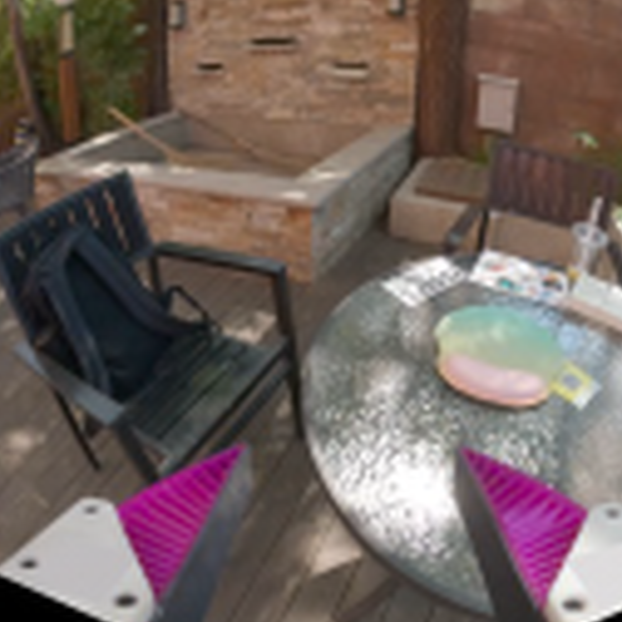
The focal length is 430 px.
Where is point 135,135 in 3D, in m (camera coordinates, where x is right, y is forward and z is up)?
(-1.631, 3.479, 1.566)

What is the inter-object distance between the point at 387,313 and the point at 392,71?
302.5 centimetres

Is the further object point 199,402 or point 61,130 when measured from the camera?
point 61,130

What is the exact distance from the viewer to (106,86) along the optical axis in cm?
350.7

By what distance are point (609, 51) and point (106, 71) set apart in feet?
14.906

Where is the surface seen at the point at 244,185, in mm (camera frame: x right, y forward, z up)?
(-352, 2147, 644)

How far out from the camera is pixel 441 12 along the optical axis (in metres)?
2.514

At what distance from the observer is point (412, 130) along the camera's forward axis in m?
3.220

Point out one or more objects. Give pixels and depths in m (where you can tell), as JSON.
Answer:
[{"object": "red brick outdoor fireplace", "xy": [303, 61], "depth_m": 3.281}, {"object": "black metal-framed sling chair", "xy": [135, 328], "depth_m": 1.062}, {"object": "tall brick wall", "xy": [614, 51], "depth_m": 2.304}, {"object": "round glass-topped patio table", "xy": [540, 436]}]

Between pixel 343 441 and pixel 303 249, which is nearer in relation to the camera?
pixel 343 441

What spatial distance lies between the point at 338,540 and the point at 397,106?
3177 mm

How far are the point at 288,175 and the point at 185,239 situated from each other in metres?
1.458

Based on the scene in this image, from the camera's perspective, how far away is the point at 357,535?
1.460 ft

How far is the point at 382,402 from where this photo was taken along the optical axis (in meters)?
0.596

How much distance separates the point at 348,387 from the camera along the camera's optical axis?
0.620 meters

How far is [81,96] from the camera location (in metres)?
3.558

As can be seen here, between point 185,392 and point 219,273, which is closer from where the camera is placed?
point 185,392

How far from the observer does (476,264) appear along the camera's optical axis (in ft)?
2.943
